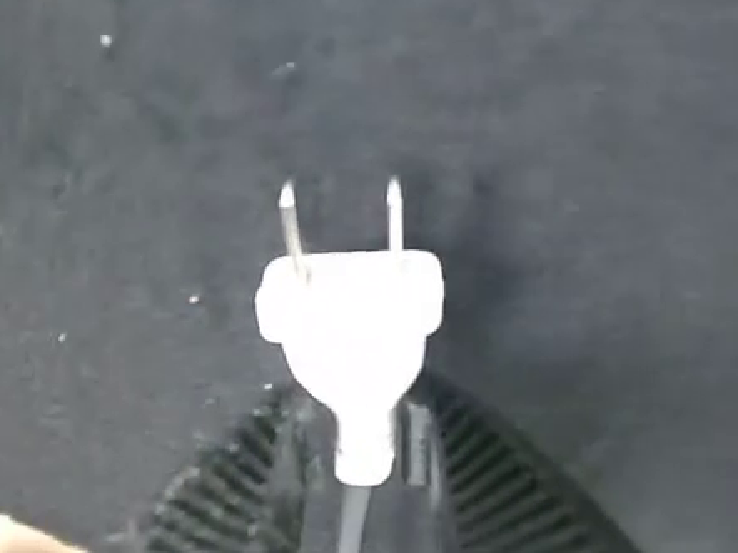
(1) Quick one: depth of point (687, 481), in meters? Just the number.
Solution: 0.132
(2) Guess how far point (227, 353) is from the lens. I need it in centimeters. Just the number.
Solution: 13.3
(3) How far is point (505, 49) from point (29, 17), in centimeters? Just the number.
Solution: 6.7
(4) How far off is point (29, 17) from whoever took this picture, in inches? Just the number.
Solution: 4.3
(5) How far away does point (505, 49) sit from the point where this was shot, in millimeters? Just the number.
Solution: 101
